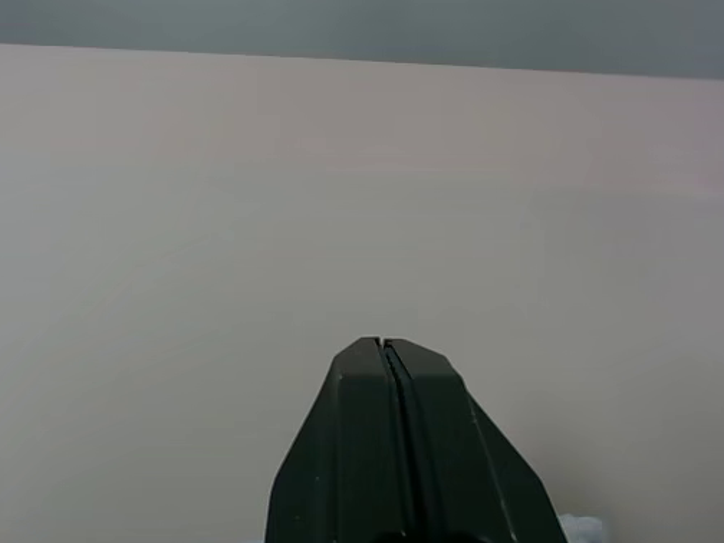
What's the depth of pixel 457,509 in this frame? Roughly is fine. Reply in plain English. In this image, the depth of pixel 457,509 is roughly 59 mm.
Need depth of pixel 484,450 from the camera. Roughly is fine. Reply in plain English. In camera coordinates, pixel 484,450 has a depth of 66 mm.
What's the spatial distance between pixel 457,509 and pixel 385,450? Roughly is fine. Reply in plain English. A string stretched from pixel 457,509 to pixel 385,450 would measure 10 mm.
distance pixel 479,437 and pixel 489,502
Roughly is fine. Reply in plain English. Measured point to point, pixel 479,437 and pixel 489,502 are 9 mm apart.
Is pixel 506,473 nearer than 32 mm to the camera or not? Reply YES or NO. NO
For this image, determine the depth of pixel 489,502. Roughly is fine. Reply in plain English. From where the picture was taken, pixel 489,502 is about 61 mm away.
How far does the camera sit from pixel 385,450? Roughly is fine. Reply in plain English. Measured from the camera, pixel 385,450 is 65 mm away.
Depth reading at pixel 285,503? Roughly is fine. Reply in plain English. Pixel 285,503 has a depth from the camera of 61 mm.
